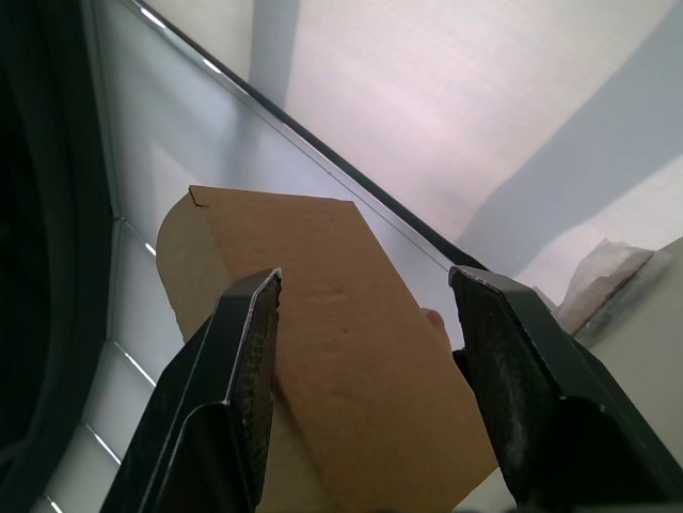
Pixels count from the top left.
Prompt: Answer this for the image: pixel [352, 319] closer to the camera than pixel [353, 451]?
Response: Nope

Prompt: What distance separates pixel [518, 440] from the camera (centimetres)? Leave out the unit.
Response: 6.7

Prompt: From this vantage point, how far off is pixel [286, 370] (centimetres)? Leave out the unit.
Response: 10.4

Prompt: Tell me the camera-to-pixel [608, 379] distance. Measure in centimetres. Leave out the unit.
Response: 6.3

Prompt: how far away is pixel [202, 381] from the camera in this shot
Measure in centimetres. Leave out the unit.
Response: 6.4

